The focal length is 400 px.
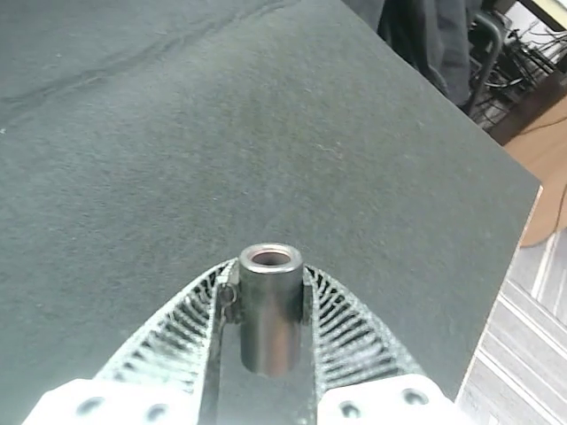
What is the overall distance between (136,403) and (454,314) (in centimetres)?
25.0

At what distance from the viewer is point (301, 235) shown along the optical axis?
0.26 metres

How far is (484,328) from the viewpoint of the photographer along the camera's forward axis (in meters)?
0.28

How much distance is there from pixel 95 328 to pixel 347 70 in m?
0.30

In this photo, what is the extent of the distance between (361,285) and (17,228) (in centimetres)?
19.6

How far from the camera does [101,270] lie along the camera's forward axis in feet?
0.68

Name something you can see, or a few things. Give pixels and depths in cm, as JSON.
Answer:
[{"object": "dark sleeve", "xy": [270, 305], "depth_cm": 11.9}]

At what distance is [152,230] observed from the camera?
0.743 ft

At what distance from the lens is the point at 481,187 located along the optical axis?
356mm

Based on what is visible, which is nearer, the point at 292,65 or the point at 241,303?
the point at 241,303

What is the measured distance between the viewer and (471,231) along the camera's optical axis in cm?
32.2

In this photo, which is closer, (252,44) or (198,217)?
(198,217)

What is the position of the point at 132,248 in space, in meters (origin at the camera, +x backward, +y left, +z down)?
(-0.217, 0.080, 0.022)

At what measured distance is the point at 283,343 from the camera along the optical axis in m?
0.12

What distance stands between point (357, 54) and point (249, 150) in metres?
0.18

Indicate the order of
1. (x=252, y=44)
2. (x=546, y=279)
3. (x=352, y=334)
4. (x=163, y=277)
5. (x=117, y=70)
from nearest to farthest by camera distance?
(x=352, y=334) < (x=163, y=277) < (x=117, y=70) < (x=252, y=44) < (x=546, y=279)

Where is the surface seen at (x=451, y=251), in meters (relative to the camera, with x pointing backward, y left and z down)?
(-0.303, -0.129, 0.033)

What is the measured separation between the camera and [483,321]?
0.28 meters
